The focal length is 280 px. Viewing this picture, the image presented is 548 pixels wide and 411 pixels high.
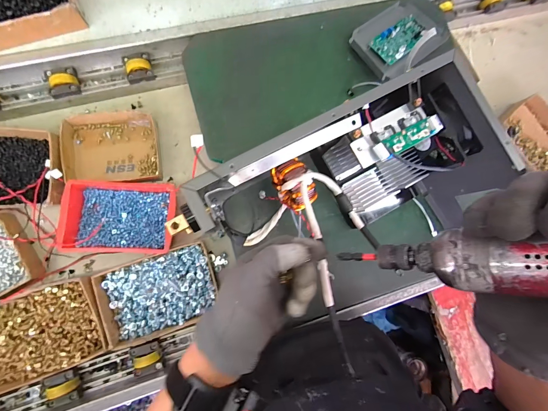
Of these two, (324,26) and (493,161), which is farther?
(324,26)

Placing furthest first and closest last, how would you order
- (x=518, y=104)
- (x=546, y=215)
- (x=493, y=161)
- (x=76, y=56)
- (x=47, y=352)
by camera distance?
(x=518, y=104) > (x=76, y=56) > (x=47, y=352) > (x=493, y=161) > (x=546, y=215)

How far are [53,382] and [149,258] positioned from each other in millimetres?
259

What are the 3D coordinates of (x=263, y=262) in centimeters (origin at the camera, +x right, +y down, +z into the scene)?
(-0.9, 4.9, 23.9)

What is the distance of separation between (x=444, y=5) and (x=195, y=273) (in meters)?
0.856

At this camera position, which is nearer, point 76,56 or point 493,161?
point 493,161

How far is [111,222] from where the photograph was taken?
56.8cm

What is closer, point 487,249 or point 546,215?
point 546,215

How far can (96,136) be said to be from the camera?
23.02 inches

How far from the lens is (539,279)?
0.453ft

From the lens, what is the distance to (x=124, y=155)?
59.3 cm

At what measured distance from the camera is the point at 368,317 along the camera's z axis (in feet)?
3.311

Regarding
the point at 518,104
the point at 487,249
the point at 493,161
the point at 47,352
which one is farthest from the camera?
the point at 518,104

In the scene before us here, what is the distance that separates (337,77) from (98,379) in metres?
0.762

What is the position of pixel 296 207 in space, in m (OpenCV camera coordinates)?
(0.035, 0.003, 0.435)

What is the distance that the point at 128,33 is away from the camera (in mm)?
551

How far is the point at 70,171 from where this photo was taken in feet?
1.822

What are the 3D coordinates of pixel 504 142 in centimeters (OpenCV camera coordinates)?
(31.6, -8.7, 37.9)

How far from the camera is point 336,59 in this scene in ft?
1.919

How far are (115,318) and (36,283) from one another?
6.29 inches

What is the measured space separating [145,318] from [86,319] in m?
0.104

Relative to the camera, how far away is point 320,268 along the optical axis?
0.343 meters

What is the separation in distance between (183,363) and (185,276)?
31.9cm
